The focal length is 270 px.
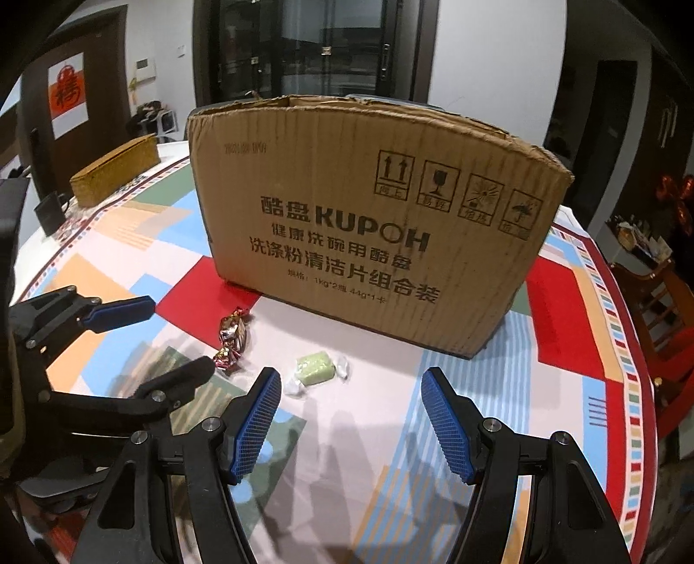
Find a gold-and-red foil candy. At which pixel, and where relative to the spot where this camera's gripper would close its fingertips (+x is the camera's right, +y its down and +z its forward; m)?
[232,339], offset (-0.086, -0.008, 0.049)

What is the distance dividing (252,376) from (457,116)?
0.915 ft

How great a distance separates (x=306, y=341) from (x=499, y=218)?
15.5 cm

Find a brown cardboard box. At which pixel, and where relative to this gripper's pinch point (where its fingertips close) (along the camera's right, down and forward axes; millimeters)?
(369, 226), offset (9, -75, 10)

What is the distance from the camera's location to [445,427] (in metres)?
0.088

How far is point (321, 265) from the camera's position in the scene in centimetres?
17.2

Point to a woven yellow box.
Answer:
(117, 169)

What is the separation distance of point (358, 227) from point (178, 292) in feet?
0.639

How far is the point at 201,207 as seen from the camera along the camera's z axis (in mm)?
174

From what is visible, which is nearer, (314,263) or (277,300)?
(314,263)

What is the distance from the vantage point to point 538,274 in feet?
0.899

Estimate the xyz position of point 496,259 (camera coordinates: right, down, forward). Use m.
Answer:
(0.076, -0.021, 0.124)

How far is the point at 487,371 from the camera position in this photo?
0.612 feet

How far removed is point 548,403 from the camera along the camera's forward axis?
16.4cm

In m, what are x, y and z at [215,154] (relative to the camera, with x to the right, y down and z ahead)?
(-0.086, -0.092, 0.136)

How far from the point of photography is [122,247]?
0.273 metres

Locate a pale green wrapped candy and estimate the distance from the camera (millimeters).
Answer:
(315,369), 173 millimeters

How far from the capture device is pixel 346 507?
0.121m

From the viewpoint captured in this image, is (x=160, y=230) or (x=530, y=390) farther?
(x=160, y=230)

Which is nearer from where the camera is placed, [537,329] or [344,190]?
[344,190]

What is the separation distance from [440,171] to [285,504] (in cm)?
19.6
